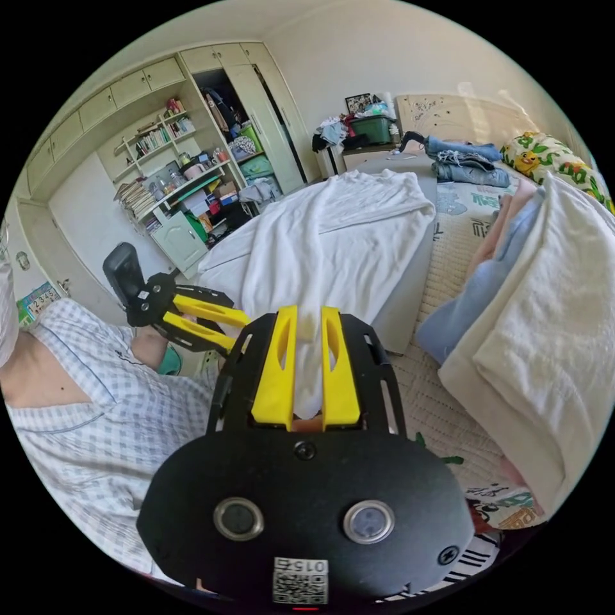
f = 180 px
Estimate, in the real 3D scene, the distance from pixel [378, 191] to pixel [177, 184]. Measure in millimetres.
2217 millimetres
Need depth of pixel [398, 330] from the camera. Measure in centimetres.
18.8 centimetres
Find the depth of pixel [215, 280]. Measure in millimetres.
392 millimetres
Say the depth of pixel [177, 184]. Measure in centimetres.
141.2 centimetres
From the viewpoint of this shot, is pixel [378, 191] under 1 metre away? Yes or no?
yes
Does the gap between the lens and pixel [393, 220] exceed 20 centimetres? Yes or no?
yes
